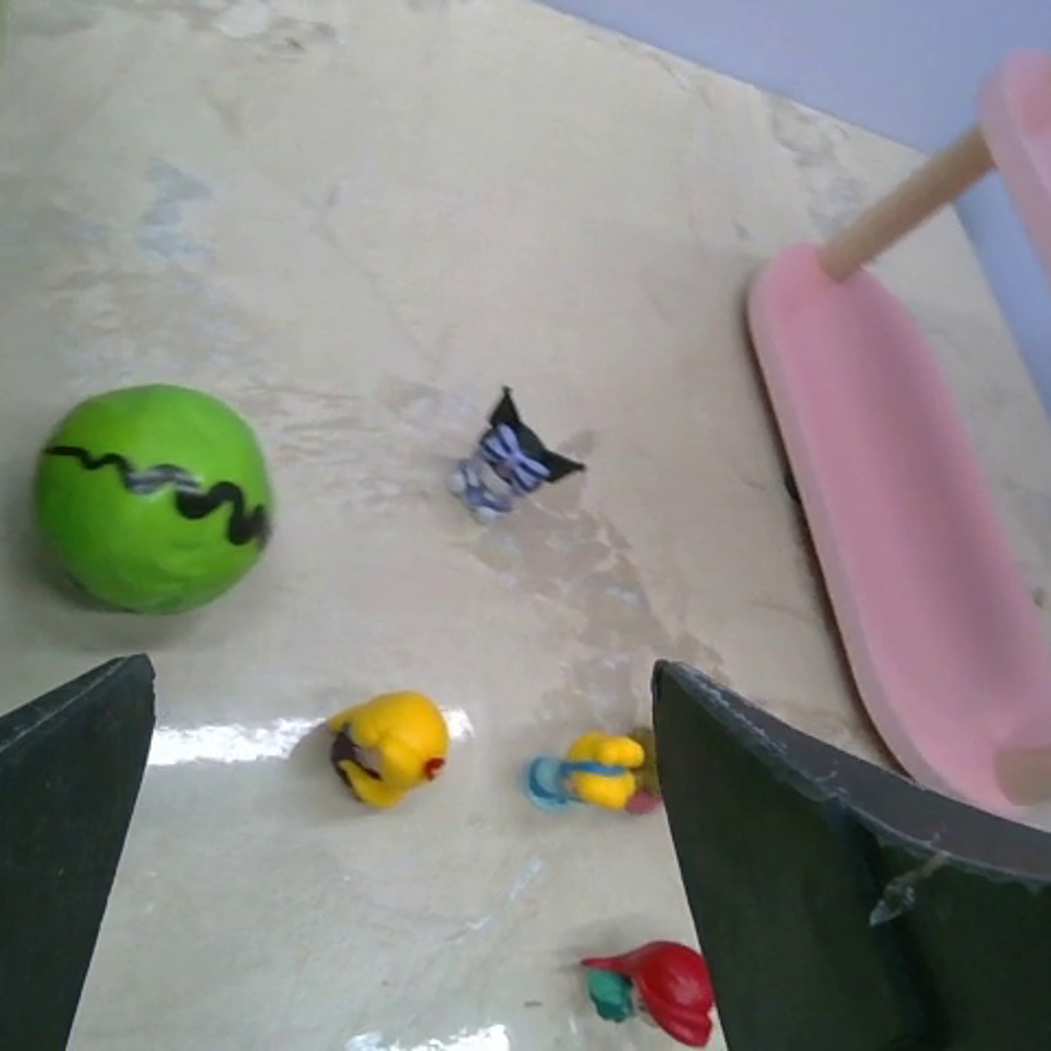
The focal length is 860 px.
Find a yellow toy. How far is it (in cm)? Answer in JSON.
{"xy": [390, 745], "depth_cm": 29.8}
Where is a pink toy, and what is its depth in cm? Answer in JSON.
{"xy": [936, 611], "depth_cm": 51.6}
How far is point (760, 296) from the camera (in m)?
0.565
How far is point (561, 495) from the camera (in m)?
0.450
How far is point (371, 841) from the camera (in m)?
0.337
